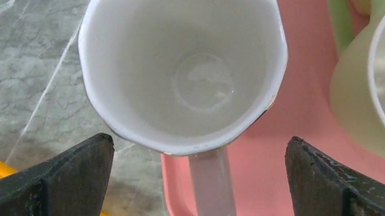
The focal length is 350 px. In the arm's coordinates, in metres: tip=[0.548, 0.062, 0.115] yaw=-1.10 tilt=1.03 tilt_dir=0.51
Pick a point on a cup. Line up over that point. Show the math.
Cup: at (183, 46)
Spot straight below the gripper: (197, 140)
Offset right in the image: about -0.016 m
Offset up in the image: about 0.061 m
Image right, in the arm's axes = (cos(yaw), sin(yaw)) = (cos(-1.10), sin(-1.10)) = (0.454, -0.891)
Image up, in the arm's axes = (-sin(yaw), cos(yaw)) = (0.891, 0.454)
Move = offset right * image right + offset up * image up = -0.016 * (0.454, -0.891) + 0.061 * (0.891, 0.454) = (0.047, 0.042) m
Target = tip + move = (0.548, 0.062) + (0.047, 0.042) = (0.595, 0.104) m
Length of the move = sqrt(0.047^2 + 0.042^2) = 0.063 m
Lined up already (within 0.02 m)? 0.063 >= 0.02, so no
